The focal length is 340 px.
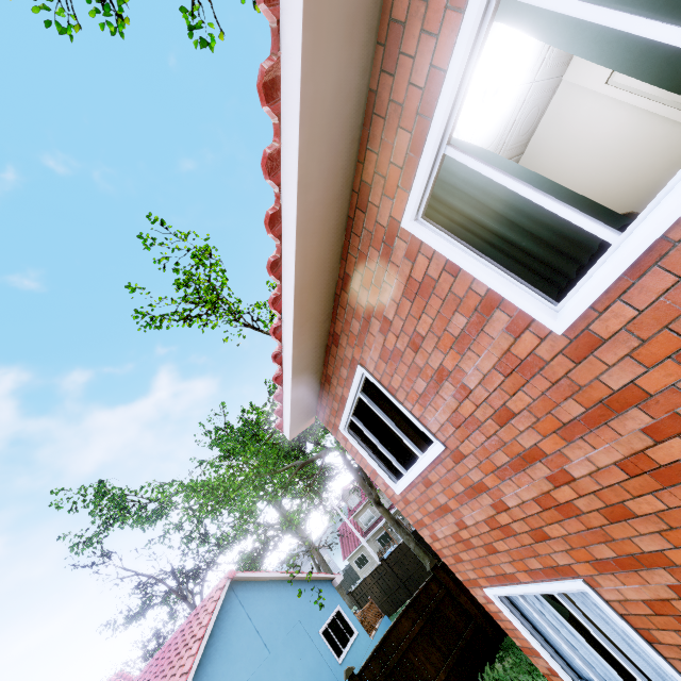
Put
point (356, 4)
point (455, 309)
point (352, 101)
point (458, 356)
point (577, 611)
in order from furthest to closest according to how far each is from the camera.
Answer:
1. point (577, 611)
2. point (458, 356)
3. point (455, 309)
4. point (352, 101)
5. point (356, 4)

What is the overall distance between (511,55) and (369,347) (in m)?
3.32

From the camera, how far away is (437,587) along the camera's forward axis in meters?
9.58

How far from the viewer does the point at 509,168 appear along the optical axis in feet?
7.00

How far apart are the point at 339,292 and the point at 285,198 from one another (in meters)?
1.38

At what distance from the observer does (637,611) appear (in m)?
2.84

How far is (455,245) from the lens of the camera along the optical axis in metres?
2.49

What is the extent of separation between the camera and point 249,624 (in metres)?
13.2

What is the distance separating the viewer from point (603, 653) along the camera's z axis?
15.6 ft

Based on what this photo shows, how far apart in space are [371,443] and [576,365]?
3814 millimetres

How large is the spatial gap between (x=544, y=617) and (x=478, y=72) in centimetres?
619

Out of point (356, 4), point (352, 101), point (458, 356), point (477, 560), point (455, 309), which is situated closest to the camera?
point (356, 4)

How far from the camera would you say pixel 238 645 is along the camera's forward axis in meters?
12.4

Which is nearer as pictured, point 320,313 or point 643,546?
point 643,546

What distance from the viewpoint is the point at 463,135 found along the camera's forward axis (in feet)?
12.5

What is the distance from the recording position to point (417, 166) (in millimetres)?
2414

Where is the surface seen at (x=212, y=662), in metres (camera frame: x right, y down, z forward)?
(-4.33, 10.87, 11.50)

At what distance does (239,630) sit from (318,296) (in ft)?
49.3

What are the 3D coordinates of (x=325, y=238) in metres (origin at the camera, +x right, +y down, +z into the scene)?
(-0.14, -0.95, 3.18)

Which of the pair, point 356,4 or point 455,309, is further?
point 455,309

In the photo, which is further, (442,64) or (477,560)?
(477,560)

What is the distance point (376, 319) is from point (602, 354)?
1999 millimetres

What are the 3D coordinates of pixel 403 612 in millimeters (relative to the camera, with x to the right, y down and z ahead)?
(1700, 7298, 9141)
